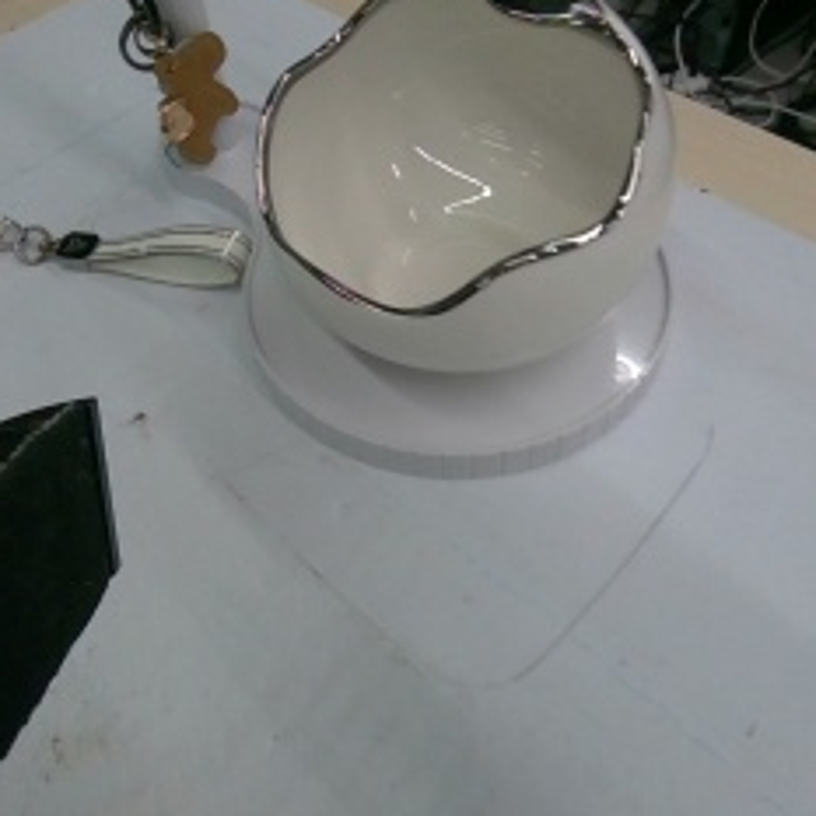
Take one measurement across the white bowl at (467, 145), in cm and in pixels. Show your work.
Real size ≈ 12.8 cm
Edges: (257, 173), (670, 173)
Size in the image = 670 − 257 = 413 px
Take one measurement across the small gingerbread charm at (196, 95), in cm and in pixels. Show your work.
Real size ≈ 5.3 cm
Edges: (187, 39), (207, 163)
Size in the image = √((207 − 187)² + (163 − 39)²) = 126 px
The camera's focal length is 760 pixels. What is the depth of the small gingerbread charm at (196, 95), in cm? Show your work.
Depth = focal length × real size ÷ size in the image = 760 × 5.3 ÷ 126 = 32.0 cm
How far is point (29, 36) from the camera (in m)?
0.455
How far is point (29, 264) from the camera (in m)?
0.337
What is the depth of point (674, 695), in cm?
21.9
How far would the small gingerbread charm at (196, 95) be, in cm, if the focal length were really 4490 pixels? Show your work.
Depth = focal length × real size ÷ size in the image = 4490 × 5.3 ÷ 126 = 188.9 cm
